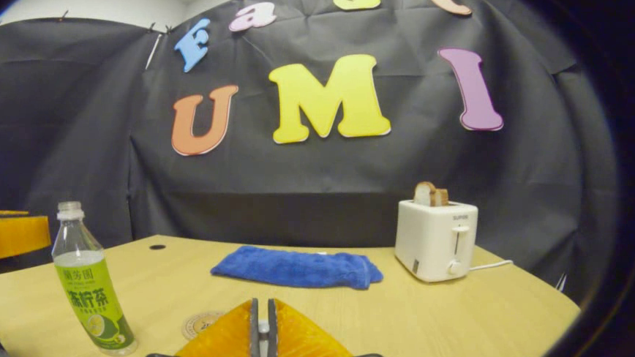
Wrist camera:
Q: Measure how far pixel x=94, y=80 and the bottle at x=93, y=279 are from each other. Answer in cm. Leave out the unit.
A: 120.2
Q: depth of the bottle at x=93, y=279
Answer in cm. Leave out the unit.
A: 12.9
Q: Of pixel x=331, y=327 and pixel x=268, y=205, which one is farther from the camera?
A: pixel x=268, y=205
Q: What's the distance from my viewpoint to pixel x=358, y=326, in cm? Leave out the unit.
A: 26.5
Q: quick q: pixel x=230, y=301 under 58cm from the cam? Reply YES or NO.
A: YES.
Q: what depth is pixel x=101, y=316 at
Answer in cm. Leave out the unit.
A: 12.3
Q: Tell me how far into the scene pixel x=241, y=241 sits, measured from the camera. Answer in cm. Leave out the unit.
A: 75.2
Q: Guess how far pixel x=94, y=80 is from the lens. Answer in cm. Leave out the unit.
A: 68.8
